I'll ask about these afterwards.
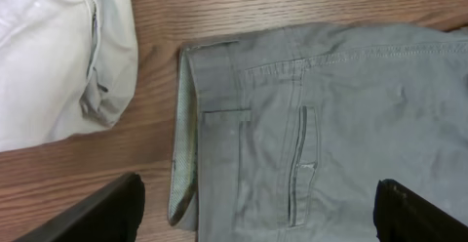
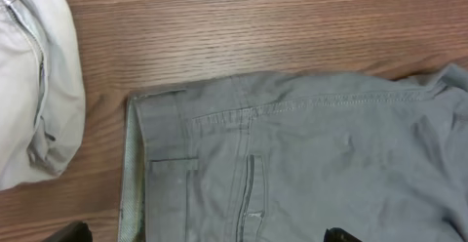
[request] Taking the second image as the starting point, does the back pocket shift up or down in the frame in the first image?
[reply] up
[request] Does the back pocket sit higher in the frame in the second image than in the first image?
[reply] no
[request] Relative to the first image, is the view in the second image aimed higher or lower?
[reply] higher
